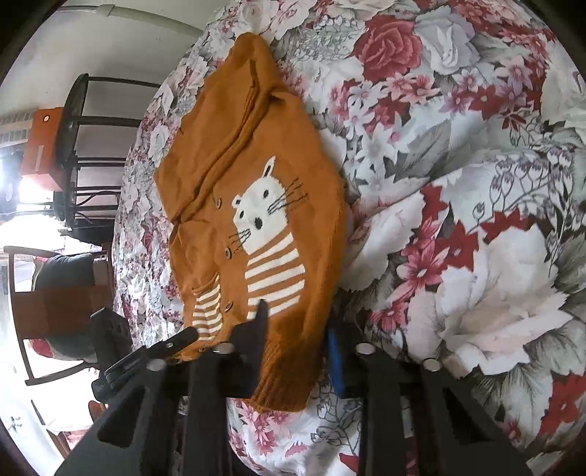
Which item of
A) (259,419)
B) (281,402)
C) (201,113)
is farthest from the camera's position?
(201,113)

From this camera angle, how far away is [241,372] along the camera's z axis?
0.072 metres

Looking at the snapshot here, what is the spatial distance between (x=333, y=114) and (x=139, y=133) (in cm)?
52.9

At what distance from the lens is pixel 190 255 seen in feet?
0.986

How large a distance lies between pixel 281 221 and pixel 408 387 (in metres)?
0.131

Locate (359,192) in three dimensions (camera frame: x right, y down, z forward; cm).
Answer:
(3.6, -3.3, 12.3)

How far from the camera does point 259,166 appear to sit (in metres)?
0.188

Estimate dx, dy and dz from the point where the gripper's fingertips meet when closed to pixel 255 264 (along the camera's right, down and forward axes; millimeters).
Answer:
(-35, -24, 56)

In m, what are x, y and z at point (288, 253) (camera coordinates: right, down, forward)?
(-0.005, 0.003, 0.155)

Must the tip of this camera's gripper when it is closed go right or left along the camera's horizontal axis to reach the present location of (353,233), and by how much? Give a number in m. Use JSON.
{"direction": "right", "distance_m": 0.032}

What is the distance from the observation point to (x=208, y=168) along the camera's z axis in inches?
9.95

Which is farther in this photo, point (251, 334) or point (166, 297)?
point (166, 297)

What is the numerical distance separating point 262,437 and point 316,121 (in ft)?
0.718

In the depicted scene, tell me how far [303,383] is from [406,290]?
0.205 ft

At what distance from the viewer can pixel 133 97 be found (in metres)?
0.594

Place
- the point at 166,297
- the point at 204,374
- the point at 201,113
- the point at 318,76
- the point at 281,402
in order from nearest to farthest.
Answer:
the point at 204,374 < the point at 281,402 < the point at 318,76 < the point at 201,113 < the point at 166,297

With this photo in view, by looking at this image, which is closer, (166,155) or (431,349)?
(431,349)

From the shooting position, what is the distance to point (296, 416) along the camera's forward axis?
0.091 m

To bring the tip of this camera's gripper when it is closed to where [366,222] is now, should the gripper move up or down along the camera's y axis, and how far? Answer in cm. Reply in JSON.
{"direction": "up", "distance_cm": 5.1}

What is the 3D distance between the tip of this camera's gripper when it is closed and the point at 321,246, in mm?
40

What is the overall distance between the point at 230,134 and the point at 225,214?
90mm

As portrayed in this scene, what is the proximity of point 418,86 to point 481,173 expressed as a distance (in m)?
0.062

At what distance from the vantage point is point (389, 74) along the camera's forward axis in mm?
99

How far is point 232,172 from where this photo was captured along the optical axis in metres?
0.225

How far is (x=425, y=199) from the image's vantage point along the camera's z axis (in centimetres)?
9.1

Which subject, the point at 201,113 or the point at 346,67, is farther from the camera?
the point at 201,113

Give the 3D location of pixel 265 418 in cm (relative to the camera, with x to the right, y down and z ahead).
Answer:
(-1.8, 9.9, 10.4)
